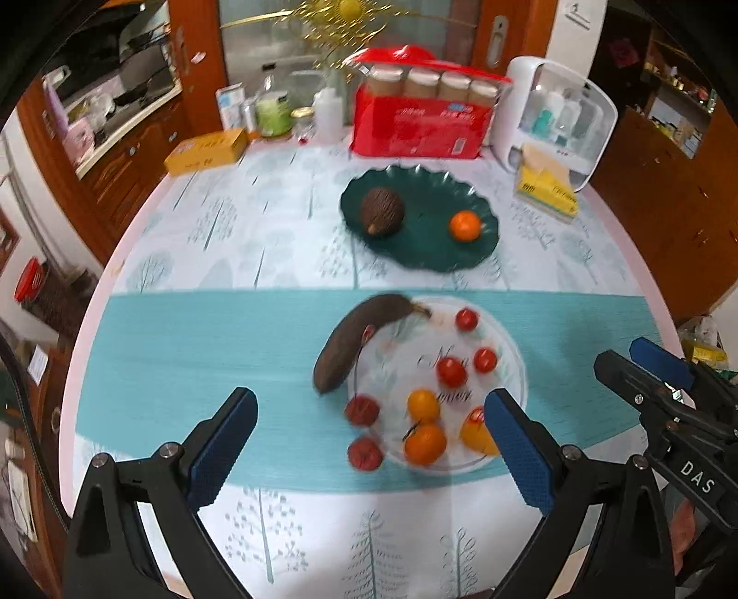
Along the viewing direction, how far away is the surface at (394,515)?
about 21.4 cm
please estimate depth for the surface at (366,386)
about 28.1 cm
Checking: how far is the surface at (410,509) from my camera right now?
about 21.8 cm
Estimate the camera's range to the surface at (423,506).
about 21.9 cm
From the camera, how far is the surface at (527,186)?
about 44.2 cm
